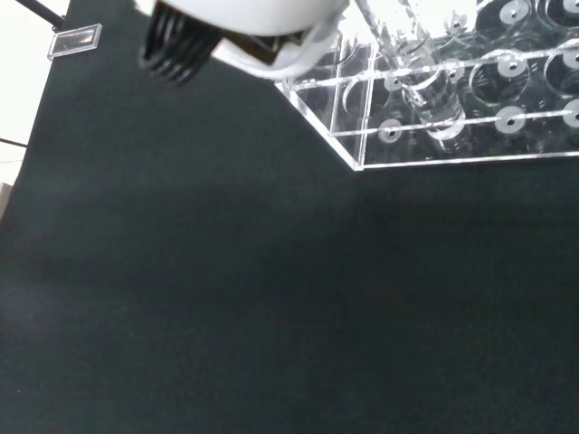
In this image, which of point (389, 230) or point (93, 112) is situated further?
point (93, 112)

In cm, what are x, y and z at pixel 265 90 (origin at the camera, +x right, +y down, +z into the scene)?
(-1.4, -6.5, 28.4)

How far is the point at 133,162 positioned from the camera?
0.312 meters

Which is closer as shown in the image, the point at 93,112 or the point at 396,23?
the point at 396,23

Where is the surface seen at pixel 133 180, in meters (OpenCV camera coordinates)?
(-0.088, -0.021, 0.308)

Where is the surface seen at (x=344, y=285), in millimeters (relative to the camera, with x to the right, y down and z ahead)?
(22, 28, 230)

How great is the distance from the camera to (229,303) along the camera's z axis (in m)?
0.253

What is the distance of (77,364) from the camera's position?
0.929 feet

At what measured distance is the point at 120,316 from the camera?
28.0 centimetres

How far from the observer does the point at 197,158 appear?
291 mm

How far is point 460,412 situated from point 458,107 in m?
0.113

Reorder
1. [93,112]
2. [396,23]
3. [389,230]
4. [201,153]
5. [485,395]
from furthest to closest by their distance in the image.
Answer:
[93,112] → [201,153] → [389,230] → [485,395] → [396,23]

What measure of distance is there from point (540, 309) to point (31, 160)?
308mm

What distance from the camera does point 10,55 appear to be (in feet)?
3.439

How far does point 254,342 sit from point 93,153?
0.539 feet

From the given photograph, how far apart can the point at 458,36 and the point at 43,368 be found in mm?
261

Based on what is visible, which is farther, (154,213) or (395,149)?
(154,213)

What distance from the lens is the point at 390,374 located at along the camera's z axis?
210 millimetres

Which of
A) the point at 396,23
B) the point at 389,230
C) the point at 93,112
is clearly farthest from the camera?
the point at 93,112

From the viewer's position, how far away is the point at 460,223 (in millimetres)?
216

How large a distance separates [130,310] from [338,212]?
0.389 feet

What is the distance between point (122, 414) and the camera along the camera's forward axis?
260mm

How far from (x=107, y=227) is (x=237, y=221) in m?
0.085
